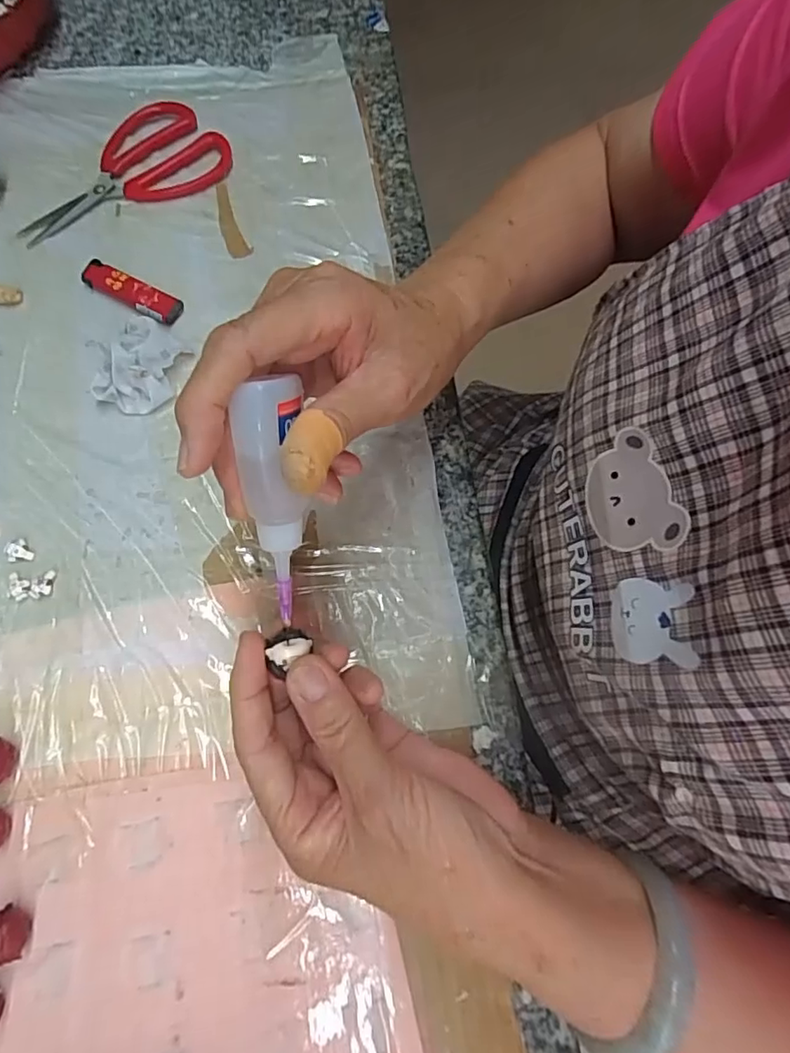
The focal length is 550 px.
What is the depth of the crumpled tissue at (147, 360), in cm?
34.9
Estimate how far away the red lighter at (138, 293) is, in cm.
37.0
